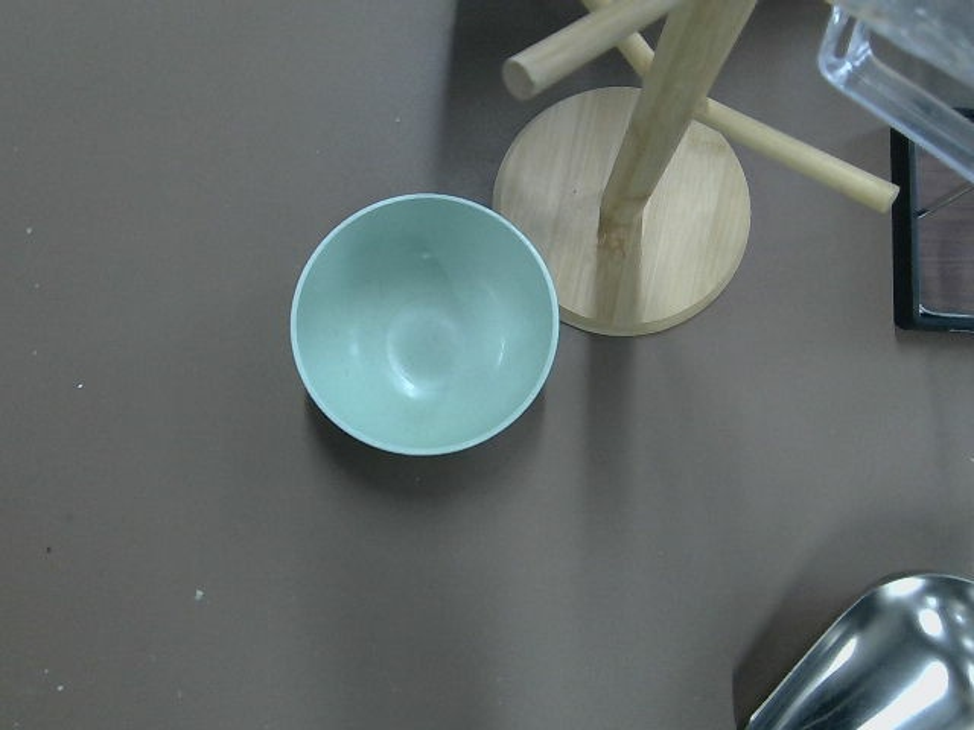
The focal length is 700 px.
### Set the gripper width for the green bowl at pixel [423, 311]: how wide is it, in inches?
~5.2 in

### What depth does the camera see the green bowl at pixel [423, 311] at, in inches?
~15.7 in

